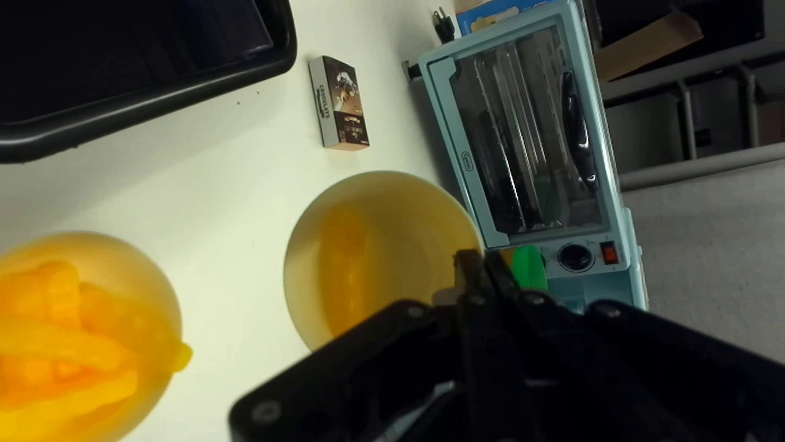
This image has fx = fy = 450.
Would the light-blue toaster oven at <527, 141> be on the left or right hand side of a person looking over the camera's shoulder?
(A) left
(B) right
(B) right
To set a sponge in the opposite half of the image from the light-blue toaster oven at <527, 141>, should the robot put it in the left or right half?
(A) left
(B) right
(A) left
